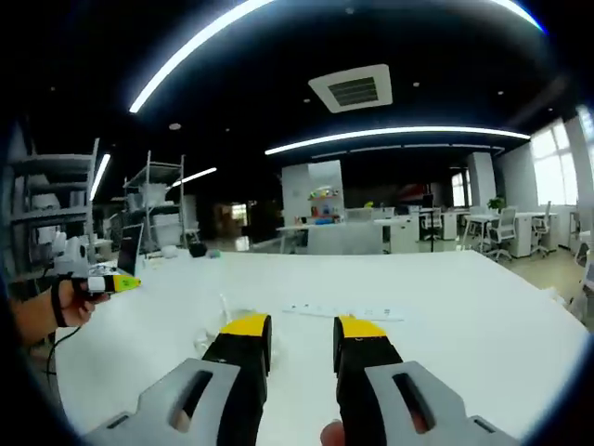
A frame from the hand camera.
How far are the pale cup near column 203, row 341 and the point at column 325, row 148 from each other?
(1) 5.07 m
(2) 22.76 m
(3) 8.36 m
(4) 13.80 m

(1) 5.07 m

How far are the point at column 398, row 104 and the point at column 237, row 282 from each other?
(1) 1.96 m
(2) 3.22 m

(2) 3.22 m

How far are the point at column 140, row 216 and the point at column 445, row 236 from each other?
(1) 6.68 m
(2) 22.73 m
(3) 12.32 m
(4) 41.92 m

(1) 6.68 m

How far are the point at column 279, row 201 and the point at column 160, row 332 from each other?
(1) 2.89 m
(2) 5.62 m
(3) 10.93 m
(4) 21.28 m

(2) 5.62 m

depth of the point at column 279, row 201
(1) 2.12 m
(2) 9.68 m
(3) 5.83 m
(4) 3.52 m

(3) 5.83 m

